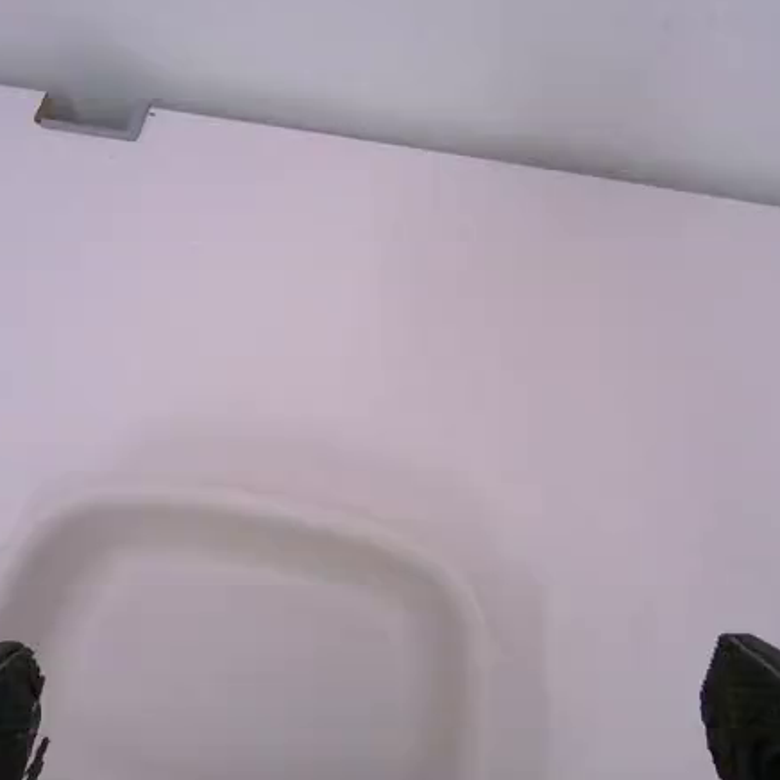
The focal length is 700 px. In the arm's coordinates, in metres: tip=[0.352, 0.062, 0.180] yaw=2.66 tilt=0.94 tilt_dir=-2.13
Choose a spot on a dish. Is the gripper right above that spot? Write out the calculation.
Dish: at (247, 646)
Spot straight below the gripper: (327, 754)
Gap right in the image ≈ -0.034 m
Gap up in the image ≈ 0.042 m
Image right, in the arm's axes = (cos(yaw), sin(yaw)) = (cos(2.66), sin(2.66)) = (-0.886, 0.463)
Image up, in the arm's axes = (-sin(yaw), cos(yaw)) = (-0.463, -0.886)
Move = gap right · image right + gap up · image up = -0.034 · (-0.886, 0.463) + 0.042 · (-0.463, -0.886) = (0.011, -0.053) m
Target = tip + move = (0.352, 0.062) + (0.011, -0.053) = (0.363, 0.009) m
Length of the move = √(0.011² + (-0.053)²) = 0.054 m
Lined up (within 0.02 m)? 0.054 ≥ 0.02, so no
